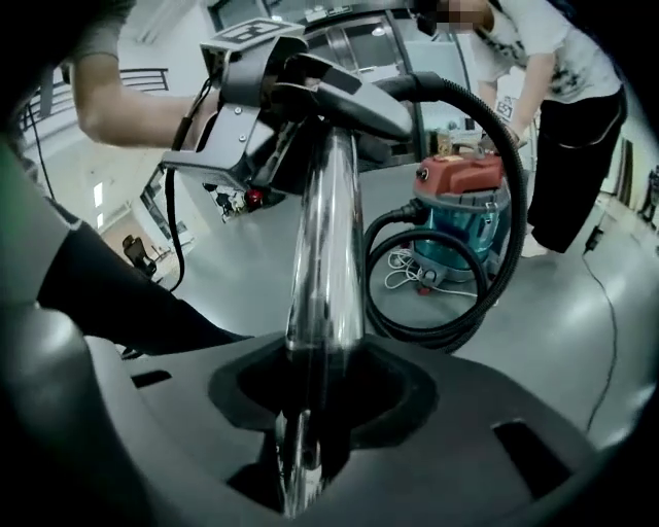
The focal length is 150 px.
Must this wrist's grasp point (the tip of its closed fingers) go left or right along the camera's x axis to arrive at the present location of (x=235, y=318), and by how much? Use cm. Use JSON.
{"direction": "left", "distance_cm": 47.4}

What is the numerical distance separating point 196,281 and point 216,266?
10.04 inches

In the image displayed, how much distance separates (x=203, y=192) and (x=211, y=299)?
267.0cm

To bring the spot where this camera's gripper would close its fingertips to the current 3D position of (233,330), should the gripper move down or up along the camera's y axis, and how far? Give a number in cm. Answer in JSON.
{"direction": "down", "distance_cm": 31.6}

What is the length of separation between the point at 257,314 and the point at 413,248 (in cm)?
78.6

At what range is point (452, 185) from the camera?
339mm

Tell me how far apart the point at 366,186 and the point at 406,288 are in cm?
158.3

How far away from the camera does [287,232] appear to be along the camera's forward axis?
1391mm

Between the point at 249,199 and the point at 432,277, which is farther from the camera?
the point at 249,199

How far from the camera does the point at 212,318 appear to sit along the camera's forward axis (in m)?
0.781

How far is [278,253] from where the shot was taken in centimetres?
112.6

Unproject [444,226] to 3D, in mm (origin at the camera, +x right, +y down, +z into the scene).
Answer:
(374, -96, 416)

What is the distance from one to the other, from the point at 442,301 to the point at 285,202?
7.759 ft

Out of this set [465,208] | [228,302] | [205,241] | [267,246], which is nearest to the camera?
[465,208]

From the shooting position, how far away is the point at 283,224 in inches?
61.63

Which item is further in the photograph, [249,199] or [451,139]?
[249,199]

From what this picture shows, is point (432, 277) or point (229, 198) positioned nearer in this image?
point (432, 277)

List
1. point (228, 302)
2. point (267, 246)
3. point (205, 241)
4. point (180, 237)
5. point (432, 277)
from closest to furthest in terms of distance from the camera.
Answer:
point (432, 277) < point (228, 302) < point (267, 246) < point (205, 241) < point (180, 237)

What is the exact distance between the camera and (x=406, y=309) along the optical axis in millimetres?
526

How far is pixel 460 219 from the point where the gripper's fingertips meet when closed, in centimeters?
50.6

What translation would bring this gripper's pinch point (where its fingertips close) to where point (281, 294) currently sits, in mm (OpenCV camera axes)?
(-219, 141, 676)

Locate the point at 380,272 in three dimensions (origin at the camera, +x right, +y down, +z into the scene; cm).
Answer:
(25.7, 6.8, 70.0)

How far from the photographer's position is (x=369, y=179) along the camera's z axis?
2.020 meters

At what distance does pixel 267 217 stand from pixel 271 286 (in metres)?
1.405

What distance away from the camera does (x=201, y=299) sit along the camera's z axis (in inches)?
38.42

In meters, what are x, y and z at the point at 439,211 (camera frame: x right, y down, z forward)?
(0.346, -0.140, 0.403)

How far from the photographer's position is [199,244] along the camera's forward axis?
2.251 m
